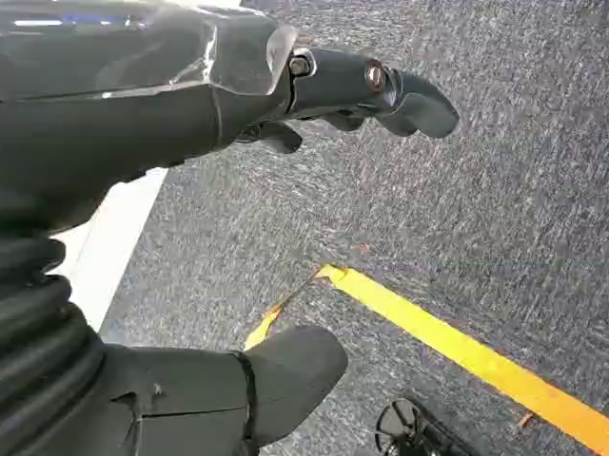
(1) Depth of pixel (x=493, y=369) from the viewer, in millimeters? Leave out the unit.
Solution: 517
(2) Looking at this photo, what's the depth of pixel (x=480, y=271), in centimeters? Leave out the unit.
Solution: 55.3
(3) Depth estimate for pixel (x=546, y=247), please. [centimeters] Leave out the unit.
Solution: 50.1
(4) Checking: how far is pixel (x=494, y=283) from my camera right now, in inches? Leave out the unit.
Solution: 21.1
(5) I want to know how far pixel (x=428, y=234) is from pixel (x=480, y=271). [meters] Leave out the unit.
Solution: 0.097
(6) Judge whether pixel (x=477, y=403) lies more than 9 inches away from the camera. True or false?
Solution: true
